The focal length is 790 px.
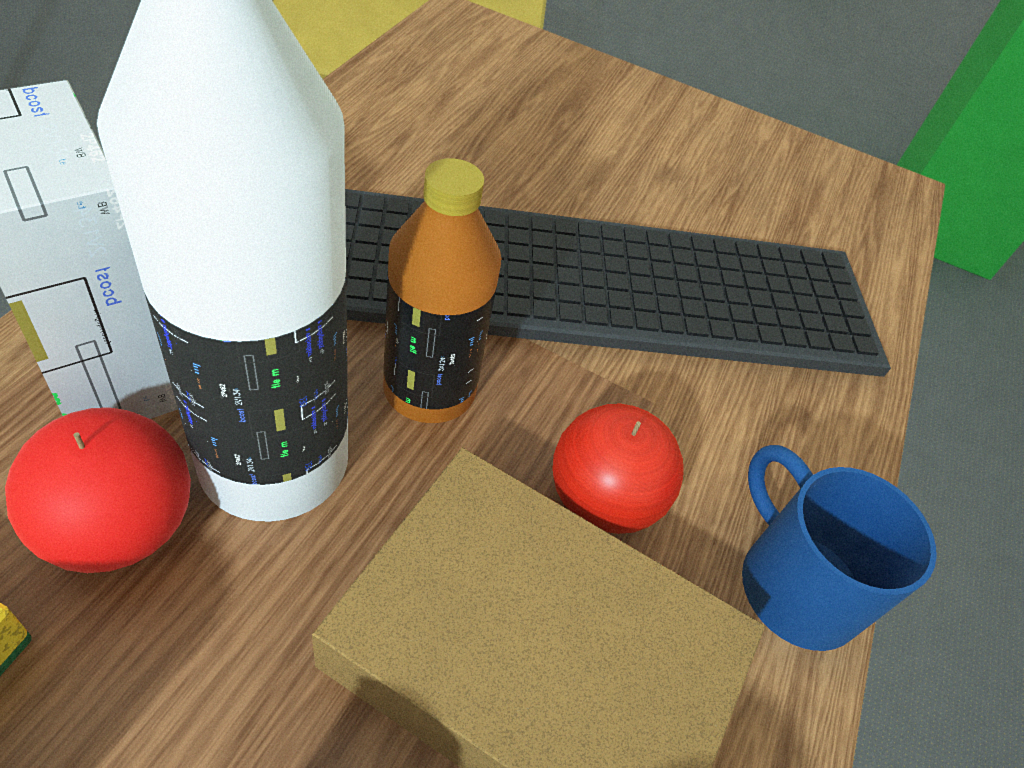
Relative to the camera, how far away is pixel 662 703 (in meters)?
0.373

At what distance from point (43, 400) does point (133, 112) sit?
28.1 cm

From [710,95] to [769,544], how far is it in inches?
21.78

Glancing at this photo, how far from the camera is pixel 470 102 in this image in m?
0.750

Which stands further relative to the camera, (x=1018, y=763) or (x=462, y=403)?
(x=1018, y=763)

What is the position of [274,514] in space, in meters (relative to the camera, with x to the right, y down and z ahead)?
(-0.134, 0.074, 0.445)

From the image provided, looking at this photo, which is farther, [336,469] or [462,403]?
[462,403]

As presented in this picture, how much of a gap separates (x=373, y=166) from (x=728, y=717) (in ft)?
1.644

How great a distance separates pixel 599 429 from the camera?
44.3 centimetres

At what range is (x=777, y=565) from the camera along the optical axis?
0.433 meters

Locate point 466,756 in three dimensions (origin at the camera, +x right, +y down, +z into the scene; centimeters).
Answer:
(-2.1, 17.3, 36.7)

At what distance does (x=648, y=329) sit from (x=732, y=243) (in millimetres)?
135

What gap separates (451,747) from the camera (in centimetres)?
37.0

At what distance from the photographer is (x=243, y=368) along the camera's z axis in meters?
0.345

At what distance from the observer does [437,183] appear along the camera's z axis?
393 mm

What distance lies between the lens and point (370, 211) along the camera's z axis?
0.604 m

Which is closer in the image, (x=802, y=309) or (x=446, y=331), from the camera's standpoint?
(x=446, y=331)
